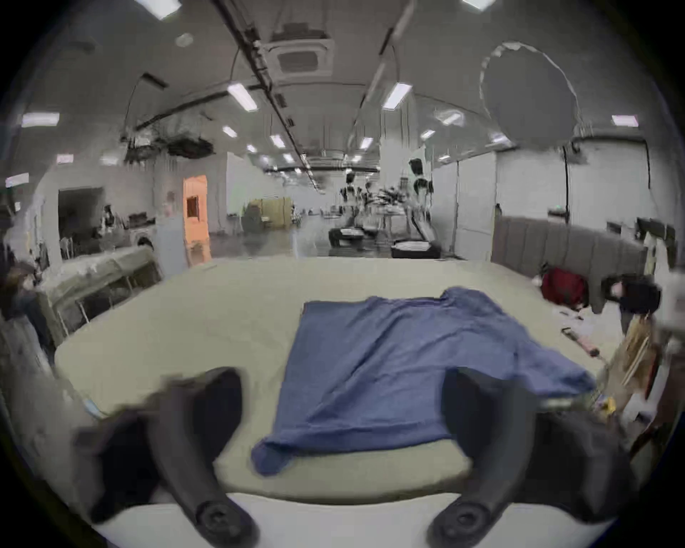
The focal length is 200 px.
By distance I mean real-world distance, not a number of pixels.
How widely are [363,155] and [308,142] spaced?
2.421 meters

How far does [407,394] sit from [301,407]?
16.5 cm

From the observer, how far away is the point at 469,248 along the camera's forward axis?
9.520 ft

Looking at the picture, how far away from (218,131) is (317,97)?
4276mm

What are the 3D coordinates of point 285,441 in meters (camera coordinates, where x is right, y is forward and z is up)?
(-0.070, 0.189, -0.206)

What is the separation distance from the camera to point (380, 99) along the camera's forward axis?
16.478 feet

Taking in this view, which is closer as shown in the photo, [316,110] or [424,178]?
[424,178]

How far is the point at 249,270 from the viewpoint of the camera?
0.915 m

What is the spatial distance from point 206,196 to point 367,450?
310.85 inches

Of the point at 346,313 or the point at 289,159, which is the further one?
the point at 289,159

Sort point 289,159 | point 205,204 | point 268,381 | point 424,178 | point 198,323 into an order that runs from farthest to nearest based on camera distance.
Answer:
point 289,159
point 205,204
point 424,178
point 198,323
point 268,381

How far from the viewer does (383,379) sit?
1.014 ft

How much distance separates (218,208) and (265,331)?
23.708ft

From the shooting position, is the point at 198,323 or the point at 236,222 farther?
the point at 236,222

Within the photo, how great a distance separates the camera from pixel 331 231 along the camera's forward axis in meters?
3.967

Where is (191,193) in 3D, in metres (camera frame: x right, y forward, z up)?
(-5.457, 5.616, 2.938)

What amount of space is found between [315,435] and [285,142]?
8.620 metres

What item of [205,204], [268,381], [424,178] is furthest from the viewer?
[205,204]

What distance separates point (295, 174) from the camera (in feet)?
23.782

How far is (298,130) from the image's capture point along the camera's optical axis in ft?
23.459

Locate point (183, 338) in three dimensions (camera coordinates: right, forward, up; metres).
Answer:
(-0.384, 0.373, -0.153)

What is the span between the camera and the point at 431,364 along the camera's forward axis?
34.1cm

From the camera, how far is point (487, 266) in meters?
1.093
